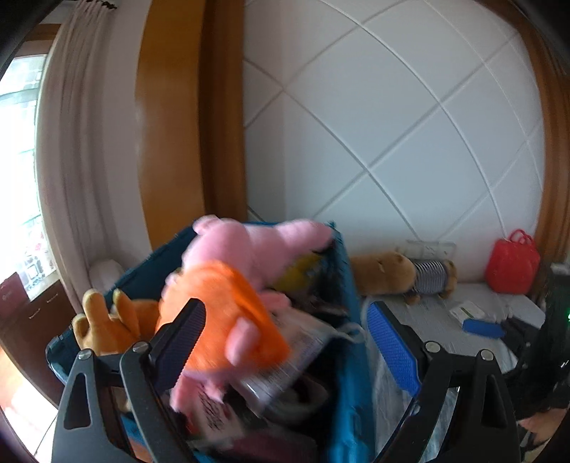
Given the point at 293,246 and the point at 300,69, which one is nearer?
the point at 293,246

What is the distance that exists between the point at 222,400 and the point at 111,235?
1.34 m

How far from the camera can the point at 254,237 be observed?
31.6 cm

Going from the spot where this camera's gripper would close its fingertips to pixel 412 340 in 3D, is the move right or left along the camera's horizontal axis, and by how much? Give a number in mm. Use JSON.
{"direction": "right", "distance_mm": 54}

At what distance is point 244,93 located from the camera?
0.65 m

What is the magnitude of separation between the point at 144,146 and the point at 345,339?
84.2 centimetres

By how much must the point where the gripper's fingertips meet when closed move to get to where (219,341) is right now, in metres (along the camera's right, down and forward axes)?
(-0.045, 0.036, 0.008)

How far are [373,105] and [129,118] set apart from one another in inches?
42.84

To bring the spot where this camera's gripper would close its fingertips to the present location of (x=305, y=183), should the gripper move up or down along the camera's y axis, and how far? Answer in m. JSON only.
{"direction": "up", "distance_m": 0.237}

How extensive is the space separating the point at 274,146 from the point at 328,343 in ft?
2.20

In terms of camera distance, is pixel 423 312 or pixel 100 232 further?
pixel 100 232

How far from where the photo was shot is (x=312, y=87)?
2.020ft

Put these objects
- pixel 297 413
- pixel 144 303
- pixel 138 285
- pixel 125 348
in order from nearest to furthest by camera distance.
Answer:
pixel 297 413, pixel 125 348, pixel 144 303, pixel 138 285

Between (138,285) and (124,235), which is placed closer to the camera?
(138,285)

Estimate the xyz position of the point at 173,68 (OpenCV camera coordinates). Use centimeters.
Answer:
(-37.6, -58.1, 49.8)

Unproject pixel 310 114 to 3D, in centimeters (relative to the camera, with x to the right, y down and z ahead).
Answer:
(8.9, -43.0, 65.8)

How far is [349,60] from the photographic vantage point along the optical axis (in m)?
0.55

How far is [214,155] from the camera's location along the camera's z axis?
66.5 cm

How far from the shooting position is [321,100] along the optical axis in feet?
2.07

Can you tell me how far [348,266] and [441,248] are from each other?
63.9 cm

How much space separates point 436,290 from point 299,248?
0.67m

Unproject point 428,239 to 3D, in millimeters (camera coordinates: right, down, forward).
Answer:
(582, -5, 747)

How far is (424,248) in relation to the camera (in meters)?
0.76

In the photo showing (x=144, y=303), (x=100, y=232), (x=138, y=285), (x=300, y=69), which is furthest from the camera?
(x=100, y=232)

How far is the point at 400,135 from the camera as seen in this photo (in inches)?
24.69

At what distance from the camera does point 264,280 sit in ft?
1.00

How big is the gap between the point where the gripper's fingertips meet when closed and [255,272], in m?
0.16
